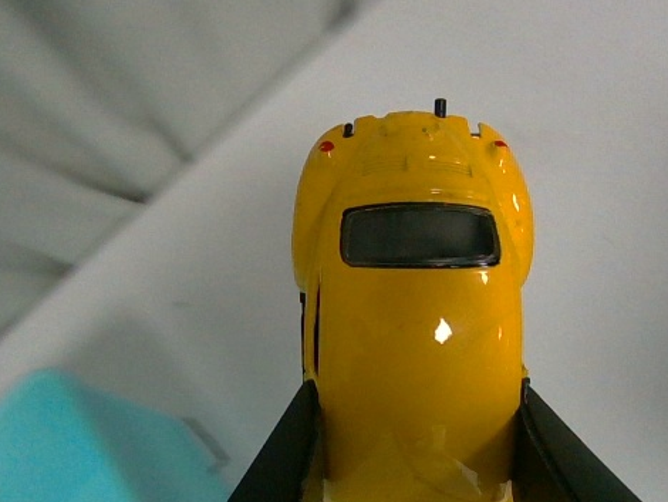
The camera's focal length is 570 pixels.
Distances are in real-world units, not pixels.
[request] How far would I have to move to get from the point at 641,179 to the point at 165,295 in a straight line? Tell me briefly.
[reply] I'd say 11.0 inches.
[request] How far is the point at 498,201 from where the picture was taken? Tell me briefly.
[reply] About 3.8 inches from the camera.
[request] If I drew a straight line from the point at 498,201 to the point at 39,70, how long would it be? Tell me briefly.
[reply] About 9.7 inches apart.
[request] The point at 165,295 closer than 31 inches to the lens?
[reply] yes
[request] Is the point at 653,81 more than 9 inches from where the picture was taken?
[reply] yes
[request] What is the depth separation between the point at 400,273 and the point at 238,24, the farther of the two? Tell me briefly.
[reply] The gap is 10.0 inches.
